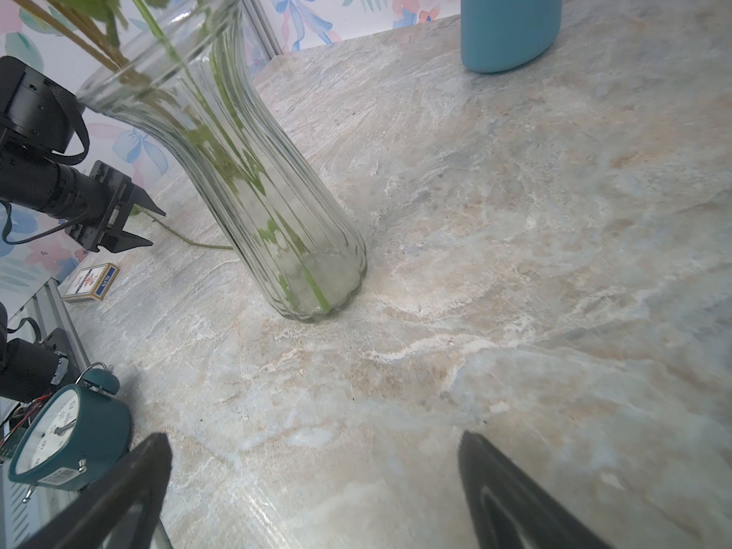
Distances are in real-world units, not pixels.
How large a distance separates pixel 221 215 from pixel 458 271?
189mm

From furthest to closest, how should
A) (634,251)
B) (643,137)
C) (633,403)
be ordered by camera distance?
(643,137) → (634,251) → (633,403)

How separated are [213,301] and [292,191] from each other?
8.35 inches

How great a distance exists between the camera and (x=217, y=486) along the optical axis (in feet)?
0.740

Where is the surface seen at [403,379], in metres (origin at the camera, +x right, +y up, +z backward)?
(0.025, -0.072, -0.233)

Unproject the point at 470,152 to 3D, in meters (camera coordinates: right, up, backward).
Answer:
(0.103, 0.117, -0.338)

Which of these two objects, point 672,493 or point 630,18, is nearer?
point 672,493

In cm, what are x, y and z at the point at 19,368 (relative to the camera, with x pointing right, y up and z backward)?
(-41.3, -10.7, -30.3)

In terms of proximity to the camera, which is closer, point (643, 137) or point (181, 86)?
point (181, 86)

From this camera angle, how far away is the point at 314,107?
0.522 meters

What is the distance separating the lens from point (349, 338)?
0.263 meters

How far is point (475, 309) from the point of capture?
0.807 feet

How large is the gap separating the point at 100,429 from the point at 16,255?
51.4cm

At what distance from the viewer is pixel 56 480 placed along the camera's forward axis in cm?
23.5

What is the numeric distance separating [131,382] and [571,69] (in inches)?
22.42

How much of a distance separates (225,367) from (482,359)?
0.226 metres

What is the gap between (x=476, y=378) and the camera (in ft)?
0.723

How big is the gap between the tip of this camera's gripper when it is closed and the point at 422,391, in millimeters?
145

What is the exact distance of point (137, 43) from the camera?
0.357ft

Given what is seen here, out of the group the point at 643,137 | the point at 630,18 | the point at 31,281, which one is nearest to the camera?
the point at 643,137

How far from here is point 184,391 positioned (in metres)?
0.283

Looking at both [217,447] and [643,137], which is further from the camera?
[643,137]

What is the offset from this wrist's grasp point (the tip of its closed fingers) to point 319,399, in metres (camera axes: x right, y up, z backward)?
(-0.021, -0.043, -0.149)

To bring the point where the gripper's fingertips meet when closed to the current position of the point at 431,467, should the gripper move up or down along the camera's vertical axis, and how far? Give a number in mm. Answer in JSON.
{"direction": "down", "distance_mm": 61}

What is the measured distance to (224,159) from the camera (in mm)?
164

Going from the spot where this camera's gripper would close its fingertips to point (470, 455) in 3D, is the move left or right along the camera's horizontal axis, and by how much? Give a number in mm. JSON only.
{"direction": "right", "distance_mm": 44}

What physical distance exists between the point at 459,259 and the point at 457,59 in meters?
0.317
